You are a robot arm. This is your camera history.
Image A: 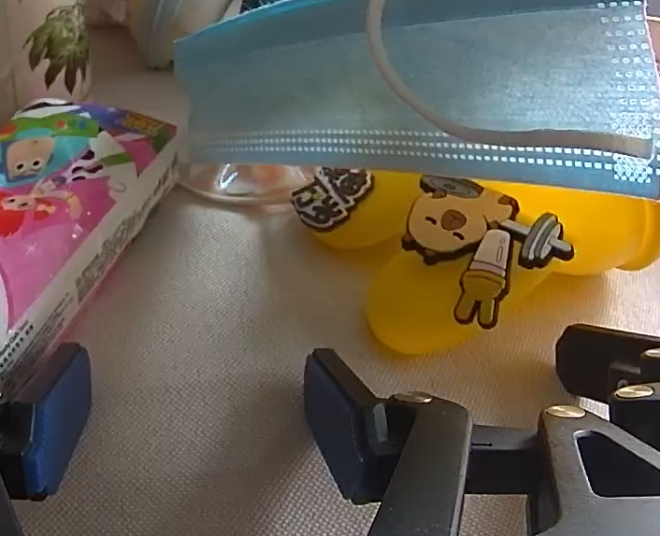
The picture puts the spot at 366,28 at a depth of 12 centimetres.
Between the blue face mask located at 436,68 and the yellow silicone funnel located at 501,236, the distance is 7 centimetres.
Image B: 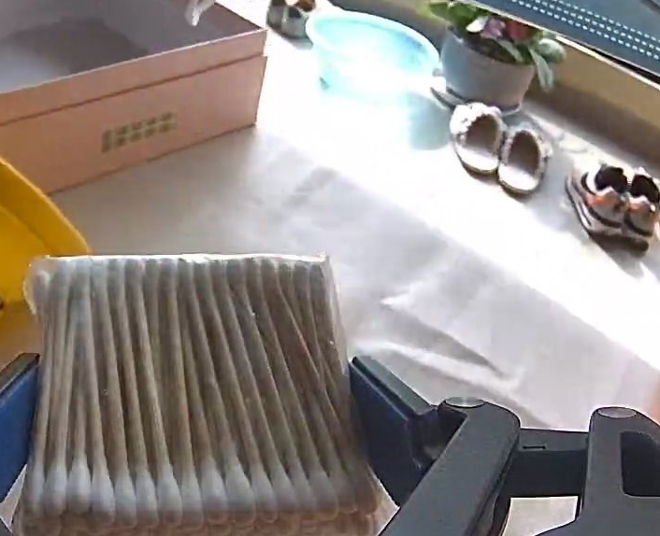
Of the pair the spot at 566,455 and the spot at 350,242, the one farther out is the spot at 350,242.
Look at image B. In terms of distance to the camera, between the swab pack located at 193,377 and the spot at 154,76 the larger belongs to the spot at 154,76.
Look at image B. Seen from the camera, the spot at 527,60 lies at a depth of 166 centimetres.
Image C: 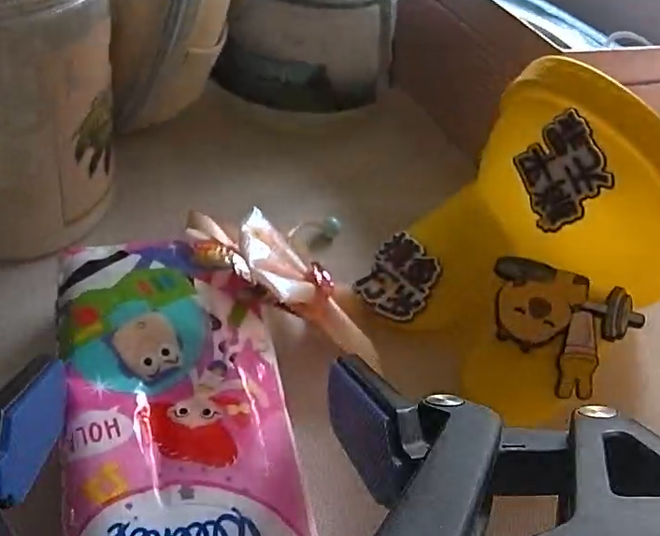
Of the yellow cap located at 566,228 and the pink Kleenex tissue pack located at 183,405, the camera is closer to the pink Kleenex tissue pack.
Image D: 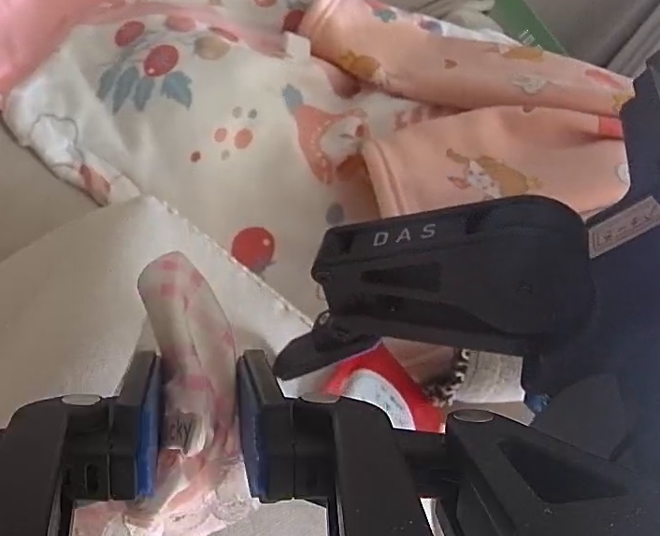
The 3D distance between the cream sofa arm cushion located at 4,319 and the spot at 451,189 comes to 25 centimetres.
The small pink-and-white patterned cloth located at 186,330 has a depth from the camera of 13 centimetres.
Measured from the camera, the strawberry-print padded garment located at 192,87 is 38 centimetres away.
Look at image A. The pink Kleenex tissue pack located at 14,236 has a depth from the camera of 16 centimetres.
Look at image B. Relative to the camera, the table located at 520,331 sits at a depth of 36 centimetres.
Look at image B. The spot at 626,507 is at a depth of 7 centimetres.
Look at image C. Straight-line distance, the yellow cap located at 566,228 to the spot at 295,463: 10 centimetres.
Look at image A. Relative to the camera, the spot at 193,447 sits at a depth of 15 centimetres.
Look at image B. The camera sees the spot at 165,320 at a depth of 14 centimetres.
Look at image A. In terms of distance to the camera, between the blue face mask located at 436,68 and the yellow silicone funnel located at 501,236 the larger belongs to the yellow silicone funnel.
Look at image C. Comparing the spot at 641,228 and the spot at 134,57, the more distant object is the spot at 134,57.
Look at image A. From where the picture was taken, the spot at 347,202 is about 21 centimetres away.
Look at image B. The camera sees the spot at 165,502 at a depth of 11 centimetres.
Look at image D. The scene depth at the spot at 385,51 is 49 centimetres.
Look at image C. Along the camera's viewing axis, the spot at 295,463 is 16 centimetres out.
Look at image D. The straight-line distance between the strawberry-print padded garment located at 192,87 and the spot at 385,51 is 17 centimetres.
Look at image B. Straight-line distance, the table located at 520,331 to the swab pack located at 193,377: 26 centimetres.
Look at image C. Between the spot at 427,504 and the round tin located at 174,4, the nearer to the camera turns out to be the spot at 427,504.
